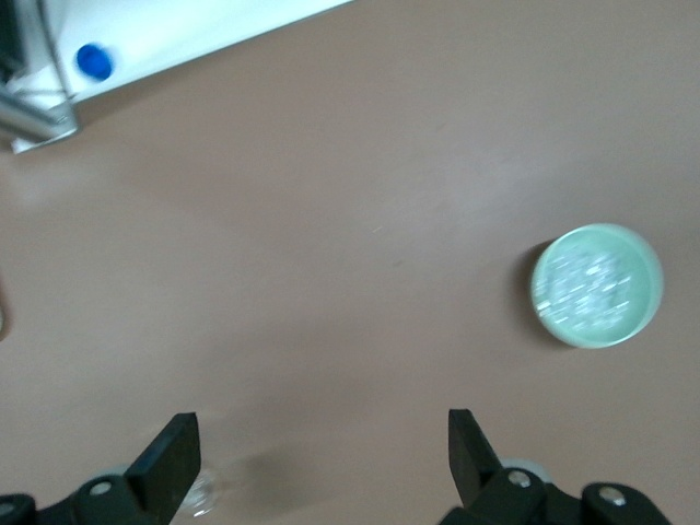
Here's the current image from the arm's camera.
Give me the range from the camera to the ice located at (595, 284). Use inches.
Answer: It's roughly 19.3 inches from the lens.
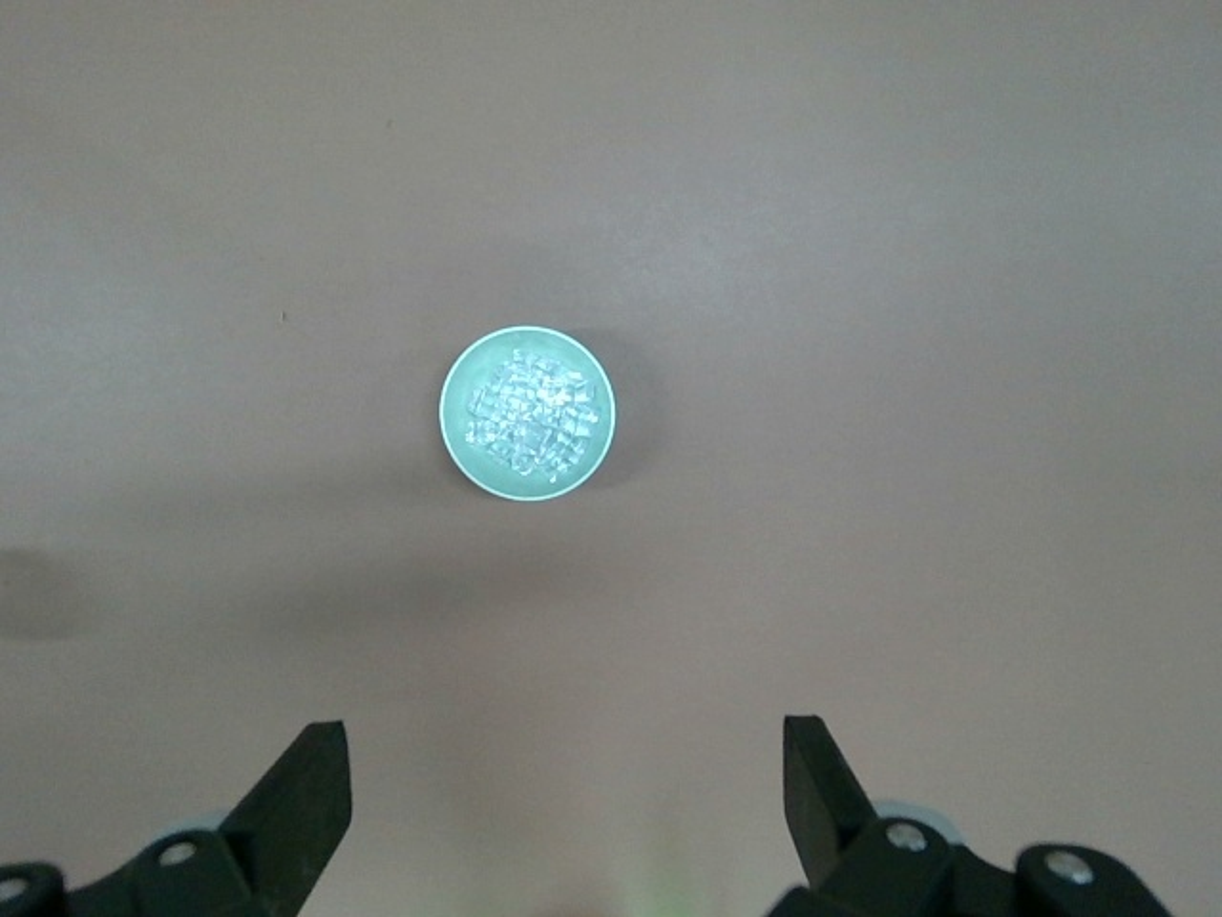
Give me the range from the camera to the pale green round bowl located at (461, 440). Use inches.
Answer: It's roughly 23.1 inches from the lens.
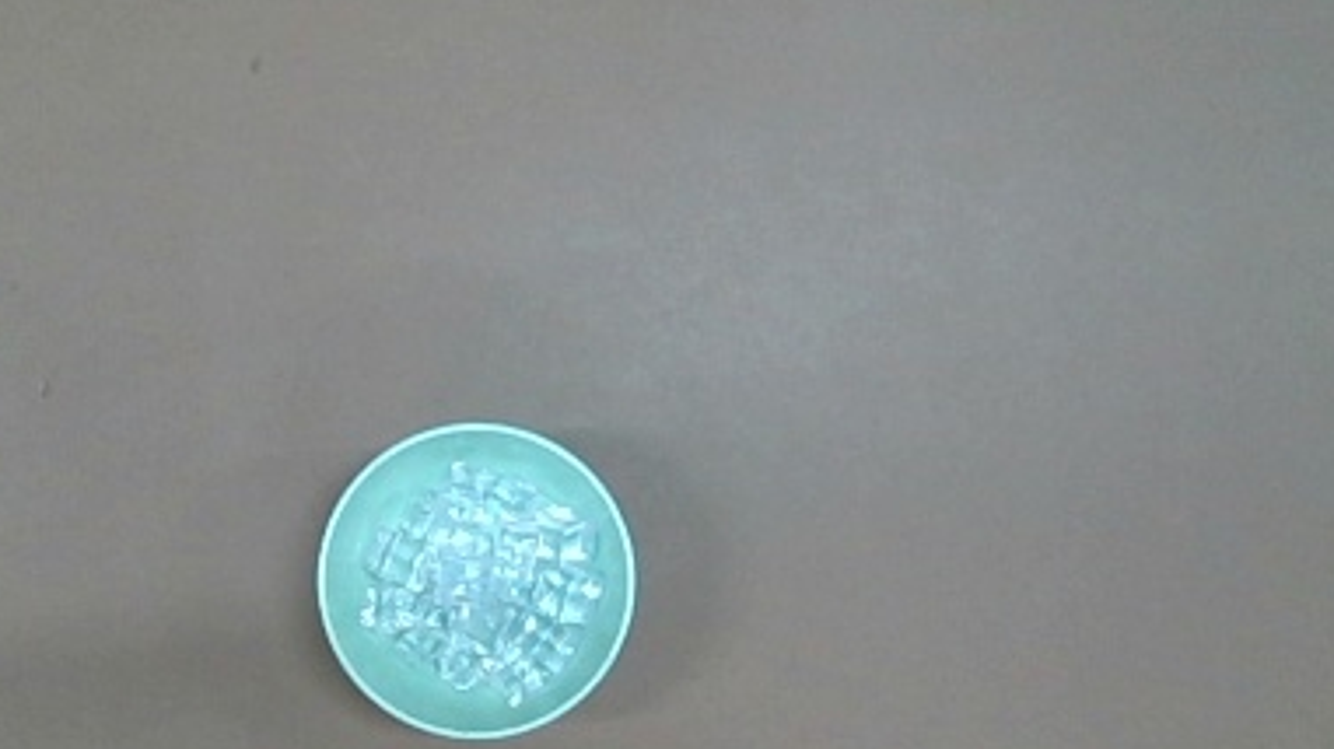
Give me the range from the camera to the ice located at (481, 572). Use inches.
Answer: It's roughly 23.7 inches from the lens.
